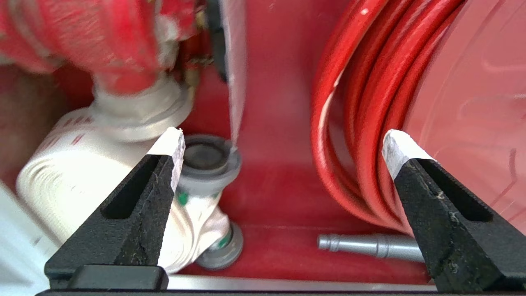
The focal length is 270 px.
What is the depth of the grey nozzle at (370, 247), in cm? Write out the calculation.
Physical size ≈ 3.7 cm
Endpoints: (370, 255), (372, 234)
Size in the image = sqrt((372 - 370)^2 + (255 - 234)^2) = 21 px
Depth = focal length * physical size / size in the image = 270 * 3.7 / 21 = 47.6 cm
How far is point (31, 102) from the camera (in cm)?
33.3
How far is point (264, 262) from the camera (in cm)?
52.9
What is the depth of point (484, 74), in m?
0.201
